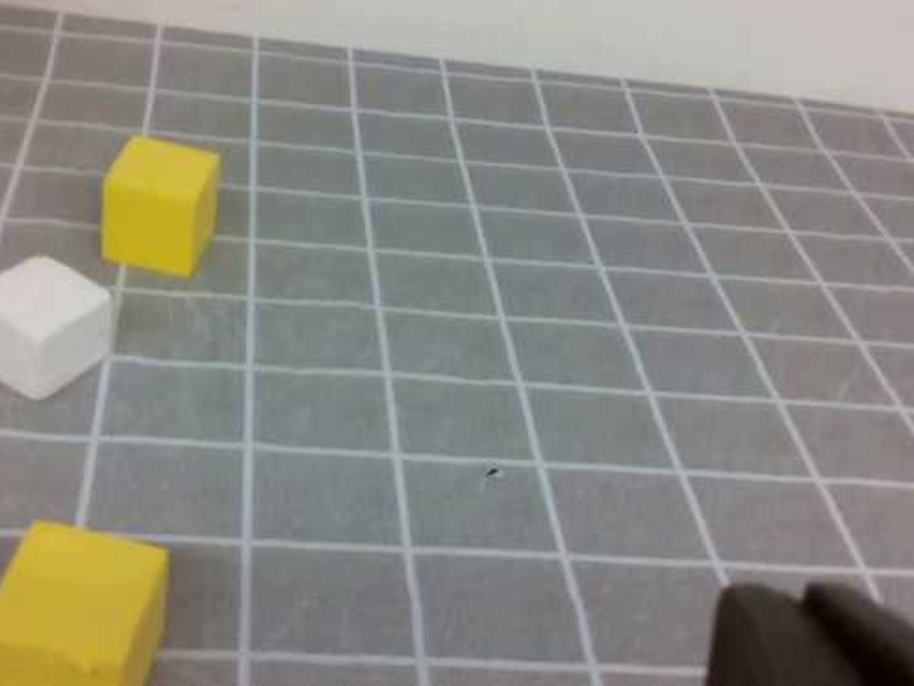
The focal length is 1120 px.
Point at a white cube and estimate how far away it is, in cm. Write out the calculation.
Location: (36, 323)
Edge pixels: (1, 382), (69, 268)
Size in pixels = sqrt((69 - 1)**2 + (382 - 268)**2) = 133 px
Real size ~ 4.4 cm
Depth = focal length * real size / size in pixels = 1120 * 4.4 / 133 = 37.1 cm
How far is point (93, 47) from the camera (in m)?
0.568
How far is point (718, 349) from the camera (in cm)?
45.2
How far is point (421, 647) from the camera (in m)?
0.321
